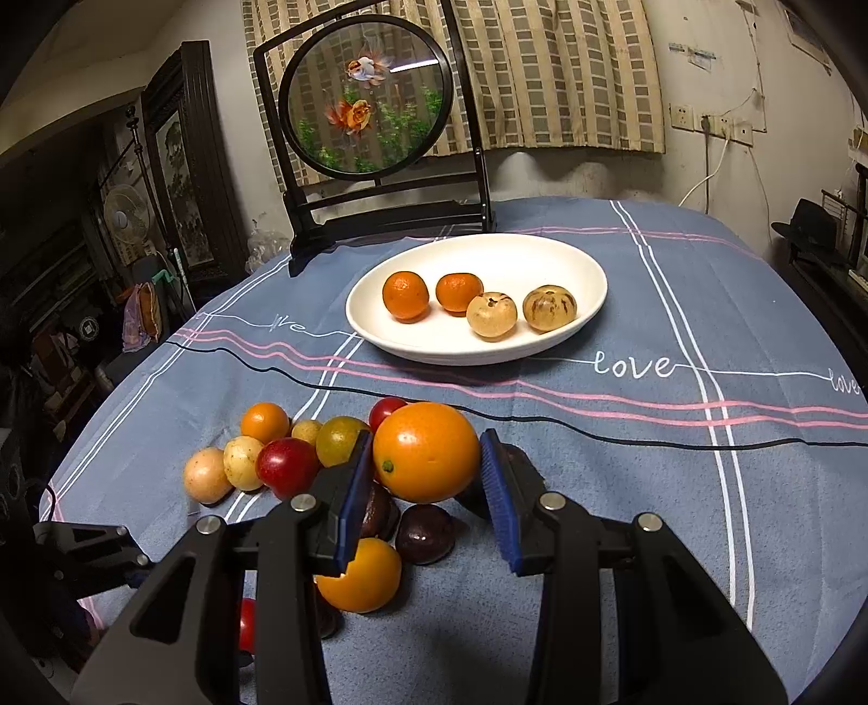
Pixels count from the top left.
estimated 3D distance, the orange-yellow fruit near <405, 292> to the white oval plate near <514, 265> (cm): 14.8
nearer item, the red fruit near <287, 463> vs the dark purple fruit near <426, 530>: dark purple fruit
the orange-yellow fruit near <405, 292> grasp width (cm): 4.3
